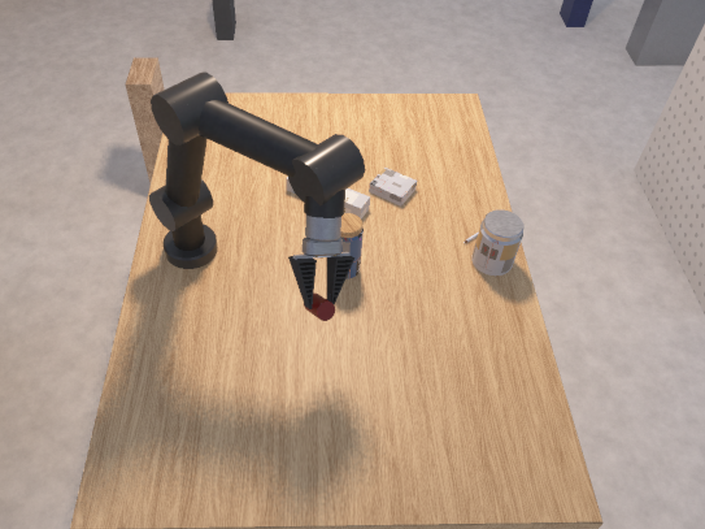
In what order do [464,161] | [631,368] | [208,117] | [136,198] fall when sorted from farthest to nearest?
1. [136,198]
2. [631,368]
3. [464,161]
4. [208,117]

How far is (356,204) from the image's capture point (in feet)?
4.861

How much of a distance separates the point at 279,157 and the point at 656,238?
1986 mm

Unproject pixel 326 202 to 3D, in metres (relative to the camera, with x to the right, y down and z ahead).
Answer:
(-0.042, -0.100, 1.043)

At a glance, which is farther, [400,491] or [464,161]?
[464,161]

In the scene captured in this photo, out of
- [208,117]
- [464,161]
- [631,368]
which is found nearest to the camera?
[208,117]

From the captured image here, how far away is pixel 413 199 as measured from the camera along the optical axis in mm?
1559

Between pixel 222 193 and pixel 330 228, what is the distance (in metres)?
0.568

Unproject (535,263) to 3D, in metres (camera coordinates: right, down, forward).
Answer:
(0.677, -0.005, 2.435)

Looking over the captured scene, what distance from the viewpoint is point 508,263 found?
4.526 ft

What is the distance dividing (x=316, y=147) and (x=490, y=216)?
0.472 meters

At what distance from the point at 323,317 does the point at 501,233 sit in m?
0.445

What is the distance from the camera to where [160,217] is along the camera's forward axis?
130.8 cm

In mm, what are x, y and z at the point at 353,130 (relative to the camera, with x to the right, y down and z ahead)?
(3, -353, 1726)

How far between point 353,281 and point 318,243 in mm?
326

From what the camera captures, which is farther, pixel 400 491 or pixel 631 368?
pixel 631 368

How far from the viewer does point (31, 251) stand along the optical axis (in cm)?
235.9

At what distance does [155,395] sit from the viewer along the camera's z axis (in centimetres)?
117.7

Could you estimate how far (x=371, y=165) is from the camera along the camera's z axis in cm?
163.4

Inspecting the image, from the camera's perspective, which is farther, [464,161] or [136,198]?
[136,198]

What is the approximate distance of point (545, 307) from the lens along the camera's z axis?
2.298 metres

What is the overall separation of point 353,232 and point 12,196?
1.865 meters

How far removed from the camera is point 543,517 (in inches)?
41.98
